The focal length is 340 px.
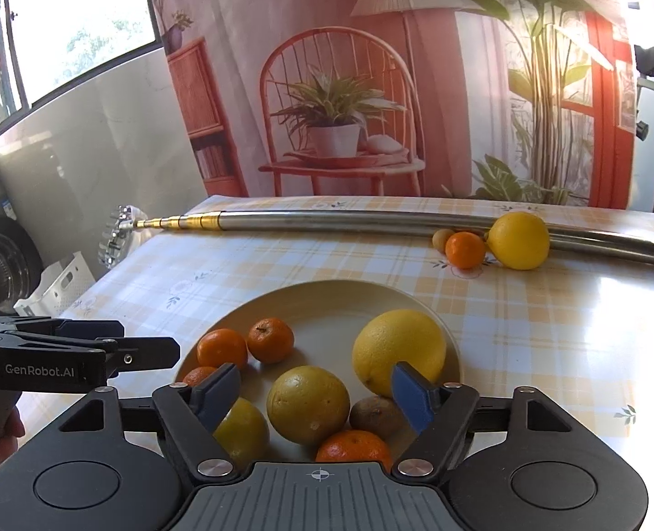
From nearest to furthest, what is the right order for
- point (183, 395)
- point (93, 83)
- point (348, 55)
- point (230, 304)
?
point (183, 395)
point (230, 304)
point (348, 55)
point (93, 83)

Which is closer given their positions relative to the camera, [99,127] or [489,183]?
[489,183]

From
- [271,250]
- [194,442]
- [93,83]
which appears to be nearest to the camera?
[194,442]

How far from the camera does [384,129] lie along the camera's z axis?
2.431 feet

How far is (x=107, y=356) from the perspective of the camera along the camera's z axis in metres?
0.140

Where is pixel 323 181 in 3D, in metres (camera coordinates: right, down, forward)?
(-0.009, -0.224, 0.893)

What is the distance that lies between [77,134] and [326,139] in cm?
104.7

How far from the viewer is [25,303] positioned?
33.55 inches

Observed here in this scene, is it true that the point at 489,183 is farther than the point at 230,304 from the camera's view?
Yes

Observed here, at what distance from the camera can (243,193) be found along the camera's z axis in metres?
1.031

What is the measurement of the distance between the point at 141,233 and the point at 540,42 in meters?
0.885

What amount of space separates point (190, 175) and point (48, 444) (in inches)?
54.06

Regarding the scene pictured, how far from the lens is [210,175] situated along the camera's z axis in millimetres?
1049

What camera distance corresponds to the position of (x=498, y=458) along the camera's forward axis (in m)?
0.052

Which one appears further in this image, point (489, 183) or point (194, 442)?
point (489, 183)

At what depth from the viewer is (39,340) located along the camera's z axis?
0.408 feet

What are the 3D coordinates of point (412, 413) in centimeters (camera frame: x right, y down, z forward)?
(2.9, 5.0, 10.5)

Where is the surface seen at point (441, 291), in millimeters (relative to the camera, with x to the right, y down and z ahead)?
(103, 23, 294)

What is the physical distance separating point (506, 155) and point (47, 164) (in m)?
1.614

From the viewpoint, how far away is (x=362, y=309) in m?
0.275

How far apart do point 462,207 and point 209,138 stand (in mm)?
822

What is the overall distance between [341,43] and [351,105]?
15.4 centimetres

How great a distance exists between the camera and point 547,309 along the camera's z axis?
0.245 metres
